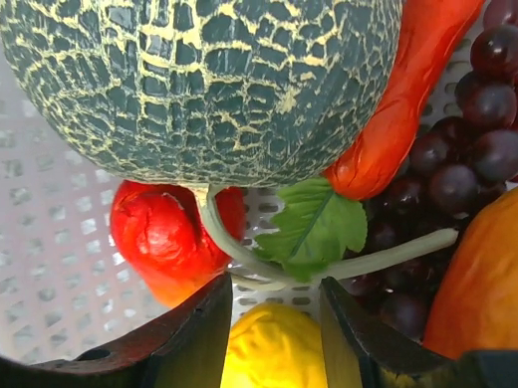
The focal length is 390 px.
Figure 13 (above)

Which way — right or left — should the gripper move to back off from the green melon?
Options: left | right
right
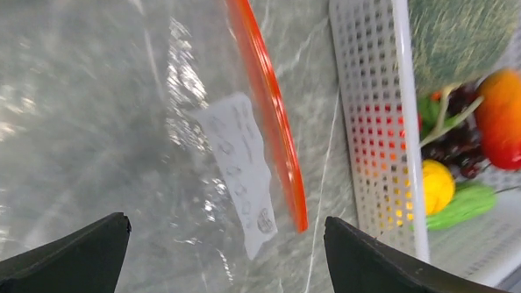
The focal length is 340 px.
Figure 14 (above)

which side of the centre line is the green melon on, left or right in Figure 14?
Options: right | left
right
